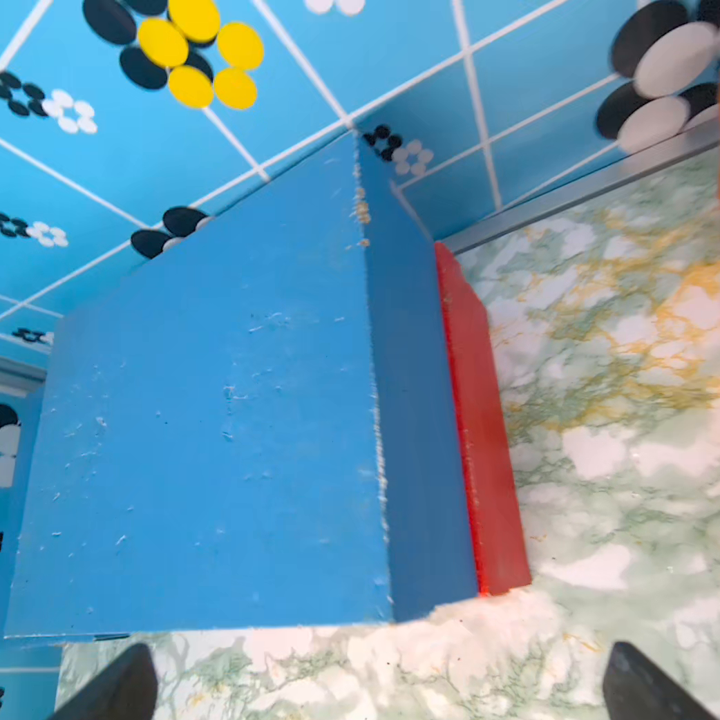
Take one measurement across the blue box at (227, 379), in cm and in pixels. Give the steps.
Physical size ≈ 23.6 cm
Edges: (218, 217), (242, 627)
Size in the image = √((242 - 218)² + (627 - 217)²) = 411 px
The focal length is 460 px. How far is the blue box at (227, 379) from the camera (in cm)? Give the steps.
Distance = focal length · physical size / size in the image = 460 · 23.6 / 411 = 26.4 cm
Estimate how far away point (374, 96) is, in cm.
38.2
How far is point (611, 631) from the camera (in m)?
0.344
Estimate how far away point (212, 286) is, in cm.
29.8
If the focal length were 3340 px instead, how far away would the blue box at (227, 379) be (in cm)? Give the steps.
Distance = focal length · physical size / size in the image = 3340 · 23.6 / 411 = 191.8 cm
